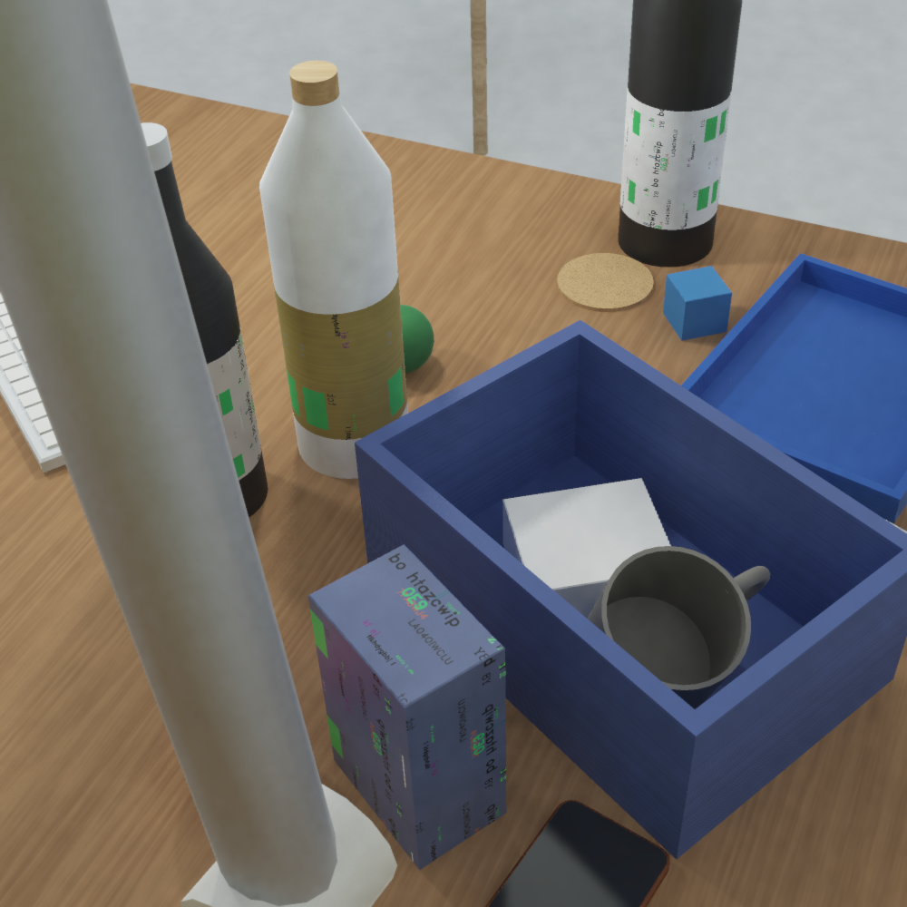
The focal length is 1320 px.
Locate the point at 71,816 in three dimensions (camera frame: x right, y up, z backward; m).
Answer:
(-0.230, -0.219, -0.793)

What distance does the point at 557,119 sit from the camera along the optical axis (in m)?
2.681

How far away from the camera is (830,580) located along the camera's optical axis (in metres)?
0.836

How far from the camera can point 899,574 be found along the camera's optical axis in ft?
2.482

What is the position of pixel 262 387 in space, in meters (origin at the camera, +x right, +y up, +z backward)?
(-0.158, 0.054, -1.088)

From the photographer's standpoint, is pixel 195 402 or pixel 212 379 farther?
pixel 212 379

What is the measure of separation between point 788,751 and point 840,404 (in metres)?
0.352

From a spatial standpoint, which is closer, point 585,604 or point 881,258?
point 585,604

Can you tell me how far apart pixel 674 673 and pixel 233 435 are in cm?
34.3

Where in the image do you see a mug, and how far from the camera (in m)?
(679, 617), 0.839 m

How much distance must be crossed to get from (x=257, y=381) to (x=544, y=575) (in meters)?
0.352

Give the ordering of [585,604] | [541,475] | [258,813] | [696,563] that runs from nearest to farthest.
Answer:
[258,813] → [696,563] → [585,604] → [541,475]

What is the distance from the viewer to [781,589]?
2.889 ft

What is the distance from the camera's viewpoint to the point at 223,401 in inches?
35.36

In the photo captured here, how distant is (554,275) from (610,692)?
1.799ft

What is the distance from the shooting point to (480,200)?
4.234ft

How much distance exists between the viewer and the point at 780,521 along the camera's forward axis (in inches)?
33.42

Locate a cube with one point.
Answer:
(697, 303)

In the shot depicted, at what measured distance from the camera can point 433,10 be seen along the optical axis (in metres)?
3.081
